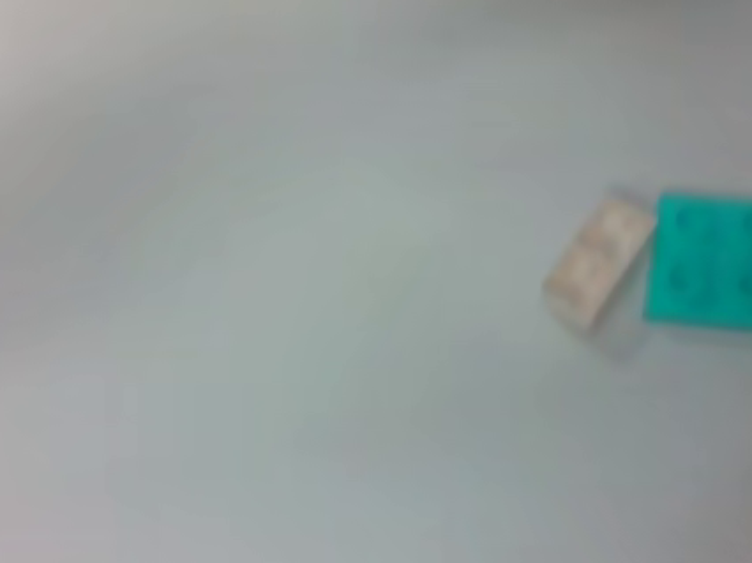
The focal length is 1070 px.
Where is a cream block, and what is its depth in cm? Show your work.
Location: (597, 262)
Edge pixels: (559, 318), (632, 205)
Apparent span = sqrt((632 - 559)^2 + (318 - 205)^2) = 135 px
Real span: about 3.4 cm
Depth = focal length * real span / apparent span = 1070 * 3.4 / 135 = 26.9 cm
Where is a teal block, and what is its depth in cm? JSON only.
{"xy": [719, 262], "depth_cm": 26.7}
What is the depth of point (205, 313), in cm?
29.0
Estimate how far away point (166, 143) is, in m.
0.30
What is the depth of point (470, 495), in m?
0.27
